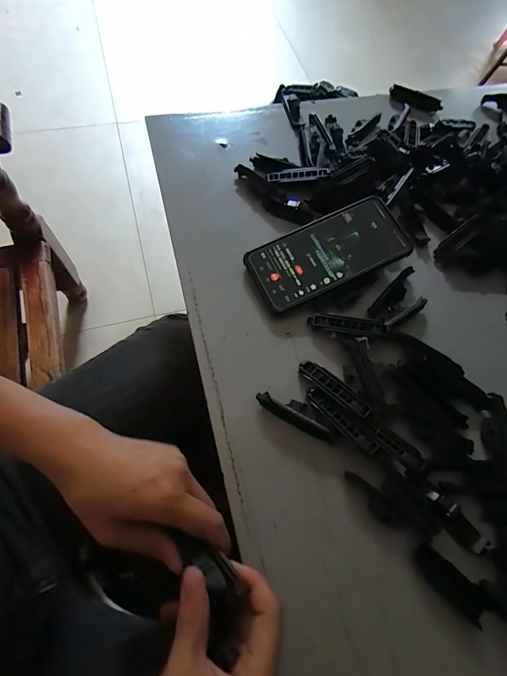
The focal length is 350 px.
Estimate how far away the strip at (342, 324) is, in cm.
35.6
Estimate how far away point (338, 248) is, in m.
0.377
